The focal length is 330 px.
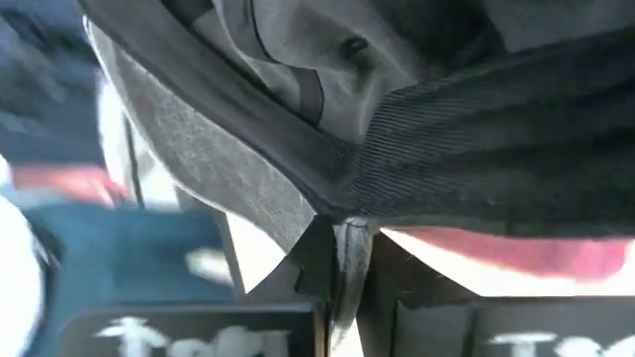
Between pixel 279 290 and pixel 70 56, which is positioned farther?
pixel 70 56

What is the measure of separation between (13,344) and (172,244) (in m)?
0.265

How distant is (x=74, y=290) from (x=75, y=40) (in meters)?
0.483

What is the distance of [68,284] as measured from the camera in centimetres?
57.6

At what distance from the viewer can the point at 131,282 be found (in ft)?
2.019

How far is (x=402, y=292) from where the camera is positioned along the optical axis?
0.060 metres

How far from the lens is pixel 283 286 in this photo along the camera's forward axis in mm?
63

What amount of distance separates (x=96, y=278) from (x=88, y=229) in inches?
3.81

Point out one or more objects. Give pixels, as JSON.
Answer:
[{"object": "maroon cap", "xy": [559, 254]}]

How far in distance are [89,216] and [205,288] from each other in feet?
0.926

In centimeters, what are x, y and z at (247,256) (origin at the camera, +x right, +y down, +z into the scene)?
(-8.9, 9.8, 41.6)

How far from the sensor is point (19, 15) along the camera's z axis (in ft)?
1.923

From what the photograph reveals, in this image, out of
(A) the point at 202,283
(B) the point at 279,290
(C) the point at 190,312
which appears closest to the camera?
(C) the point at 190,312

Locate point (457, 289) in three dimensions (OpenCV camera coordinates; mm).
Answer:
(26, 20, 60)

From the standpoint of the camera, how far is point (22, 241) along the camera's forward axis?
1.841 ft

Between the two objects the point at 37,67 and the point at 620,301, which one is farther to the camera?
the point at 37,67

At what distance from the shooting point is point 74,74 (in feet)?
2.226

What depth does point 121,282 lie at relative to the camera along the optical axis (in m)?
0.614
